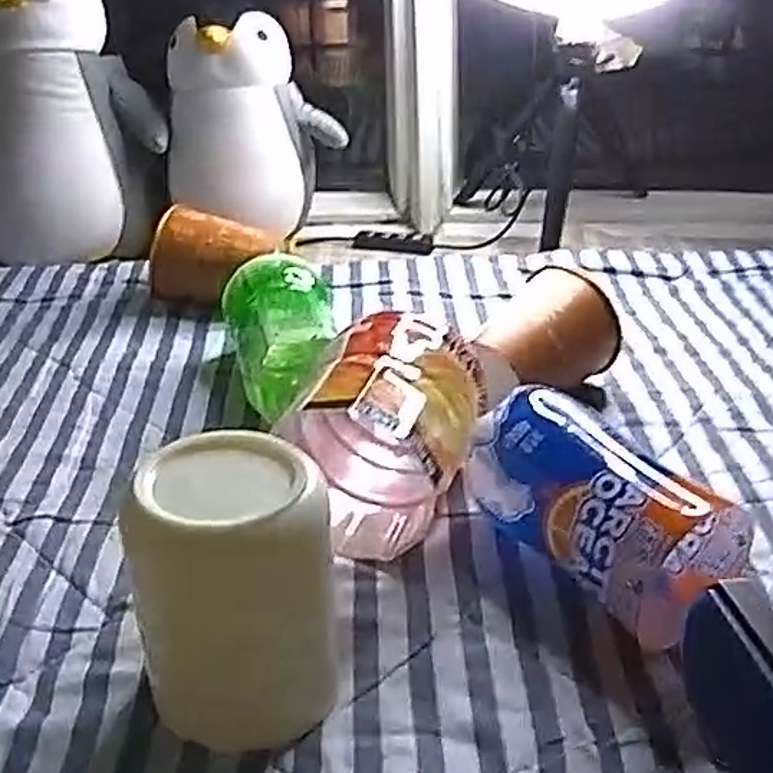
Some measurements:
the cream cylindrical cup at pixel (x=226, y=513) grip opening: 7 cm.
camera depth of the green bottle: 52 cm.
